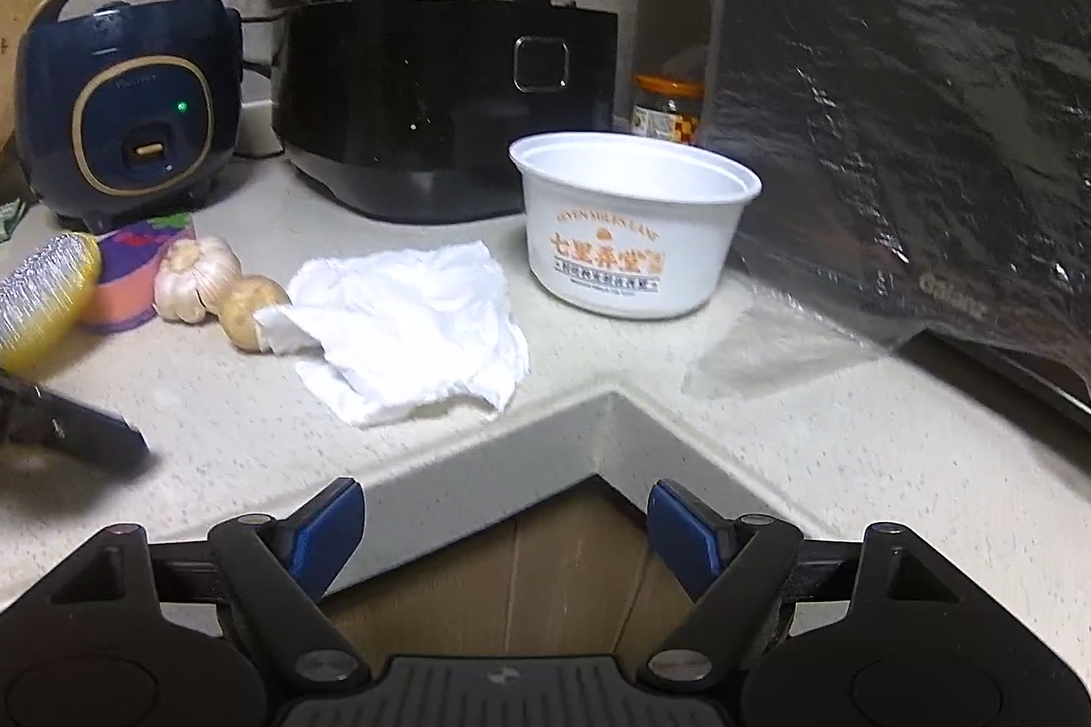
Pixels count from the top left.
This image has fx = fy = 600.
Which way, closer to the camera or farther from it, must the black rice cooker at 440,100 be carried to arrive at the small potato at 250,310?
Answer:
closer
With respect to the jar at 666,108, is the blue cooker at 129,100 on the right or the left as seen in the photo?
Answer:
left
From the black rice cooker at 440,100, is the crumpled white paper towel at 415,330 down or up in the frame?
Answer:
down
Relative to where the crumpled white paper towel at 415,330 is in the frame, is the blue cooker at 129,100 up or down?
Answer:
up
